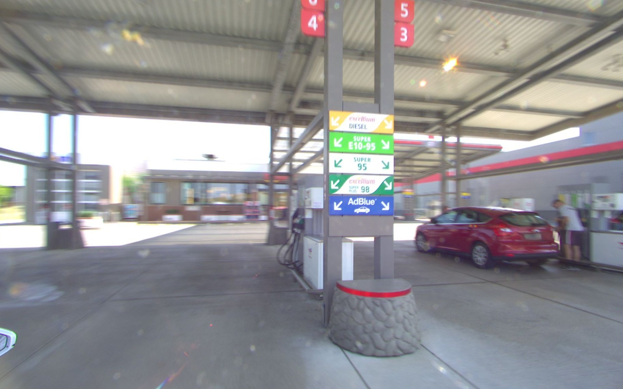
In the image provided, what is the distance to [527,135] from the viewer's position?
15997 mm

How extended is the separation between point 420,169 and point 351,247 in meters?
35.6

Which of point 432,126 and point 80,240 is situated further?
point 432,126

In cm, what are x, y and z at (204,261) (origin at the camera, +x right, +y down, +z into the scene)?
(-276, 166, 858)

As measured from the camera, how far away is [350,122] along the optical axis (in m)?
4.20

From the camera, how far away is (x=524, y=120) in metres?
14.6

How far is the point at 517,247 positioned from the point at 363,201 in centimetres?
514

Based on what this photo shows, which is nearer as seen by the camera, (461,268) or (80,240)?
(461,268)

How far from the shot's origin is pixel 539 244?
7.52 metres

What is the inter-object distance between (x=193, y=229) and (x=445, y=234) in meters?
13.8

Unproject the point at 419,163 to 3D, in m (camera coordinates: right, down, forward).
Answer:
(11.56, -3.17, 35.73)

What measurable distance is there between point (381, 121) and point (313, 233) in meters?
2.84

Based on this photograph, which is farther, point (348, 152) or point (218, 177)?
point (218, 177)

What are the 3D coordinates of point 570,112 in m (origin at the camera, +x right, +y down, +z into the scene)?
(10.55, -3.19, 13.69)

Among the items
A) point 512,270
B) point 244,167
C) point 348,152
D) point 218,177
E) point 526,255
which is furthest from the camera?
point 244,167

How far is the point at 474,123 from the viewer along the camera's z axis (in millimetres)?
14958

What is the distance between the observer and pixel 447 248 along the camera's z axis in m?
9.25

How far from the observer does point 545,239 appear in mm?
7448

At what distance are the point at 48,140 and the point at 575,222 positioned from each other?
14893mm

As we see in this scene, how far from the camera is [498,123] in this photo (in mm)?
14957

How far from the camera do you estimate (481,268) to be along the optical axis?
790 centimetres

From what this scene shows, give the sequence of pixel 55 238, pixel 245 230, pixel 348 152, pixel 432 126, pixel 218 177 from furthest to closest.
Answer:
pixel 218 177, pixel 245 230, pixel 432 126, pixel 55 238, pixel 348 152

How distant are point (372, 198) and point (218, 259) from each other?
600 cm
